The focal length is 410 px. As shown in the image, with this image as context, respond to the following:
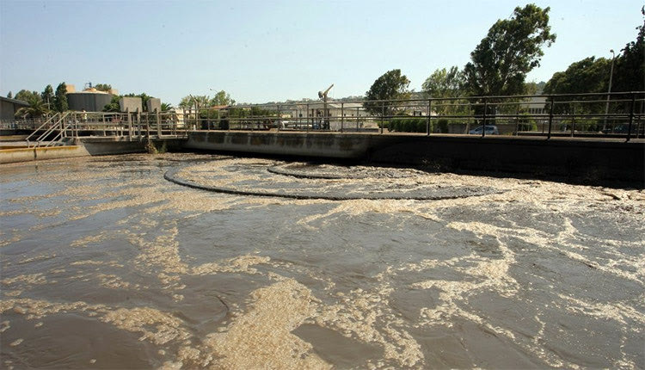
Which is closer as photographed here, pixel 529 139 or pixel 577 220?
pixel 577 220

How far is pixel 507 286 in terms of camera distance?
4668mm

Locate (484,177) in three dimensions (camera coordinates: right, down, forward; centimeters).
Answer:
(457, -21, 1168)

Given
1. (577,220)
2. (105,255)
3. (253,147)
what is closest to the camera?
(105,255)

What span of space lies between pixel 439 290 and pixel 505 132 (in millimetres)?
22584

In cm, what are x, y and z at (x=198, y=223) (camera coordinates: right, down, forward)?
(-222, 68, 740)

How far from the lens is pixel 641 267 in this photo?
5.23 metres

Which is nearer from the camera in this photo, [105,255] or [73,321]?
[73,321]

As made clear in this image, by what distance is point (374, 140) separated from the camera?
50.4ft

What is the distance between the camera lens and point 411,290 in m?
4.55

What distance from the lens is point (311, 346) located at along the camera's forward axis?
3482 millimetres

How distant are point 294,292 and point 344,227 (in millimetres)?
2691

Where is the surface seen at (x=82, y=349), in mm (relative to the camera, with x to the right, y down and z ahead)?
(-2010, 1382, 3475)

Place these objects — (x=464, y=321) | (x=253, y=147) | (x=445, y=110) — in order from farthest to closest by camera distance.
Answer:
1. (x=445, y=110)
2. (x=253, y=147)
3. (x=464, y=321)

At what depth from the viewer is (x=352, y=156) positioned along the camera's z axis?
1606cm

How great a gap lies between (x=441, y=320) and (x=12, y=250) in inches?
237

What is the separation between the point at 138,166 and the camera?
52.6ft

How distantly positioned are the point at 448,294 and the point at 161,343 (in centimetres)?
288

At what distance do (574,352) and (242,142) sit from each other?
18420 millimetres

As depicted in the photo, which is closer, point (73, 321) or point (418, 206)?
point (73, 321)

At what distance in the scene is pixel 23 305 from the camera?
430 cm

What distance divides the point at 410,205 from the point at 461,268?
339 cm

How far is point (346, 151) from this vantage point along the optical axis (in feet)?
53.1
